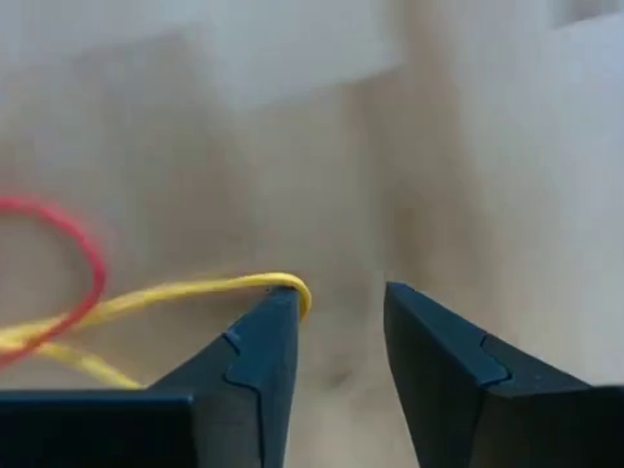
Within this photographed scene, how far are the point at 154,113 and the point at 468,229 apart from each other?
8.2 centimetres

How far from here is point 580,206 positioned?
0.376 feet

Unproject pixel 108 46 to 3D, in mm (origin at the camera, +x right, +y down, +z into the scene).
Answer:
(-44, -40, 90)

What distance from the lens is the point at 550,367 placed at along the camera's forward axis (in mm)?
65

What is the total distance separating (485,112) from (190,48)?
0.236 feet

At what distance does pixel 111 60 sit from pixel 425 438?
101mm

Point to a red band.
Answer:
[18, 261]

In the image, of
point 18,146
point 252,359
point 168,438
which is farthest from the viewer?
point 18,146

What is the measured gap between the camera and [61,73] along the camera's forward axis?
0.09 metres

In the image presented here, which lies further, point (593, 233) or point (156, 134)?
point (593, 233)

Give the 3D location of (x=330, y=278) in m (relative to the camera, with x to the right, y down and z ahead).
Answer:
(0.005, 0.011, 0.107)

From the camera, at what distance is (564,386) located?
6.0 cm

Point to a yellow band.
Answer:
[157,294]

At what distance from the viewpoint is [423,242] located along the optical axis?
4.30 inches

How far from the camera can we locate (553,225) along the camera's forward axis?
114 millimetres

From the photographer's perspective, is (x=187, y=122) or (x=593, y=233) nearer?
(x=187, y=122)

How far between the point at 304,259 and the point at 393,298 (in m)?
0.02

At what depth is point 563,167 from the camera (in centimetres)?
11.2

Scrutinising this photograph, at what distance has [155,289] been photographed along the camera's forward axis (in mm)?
101
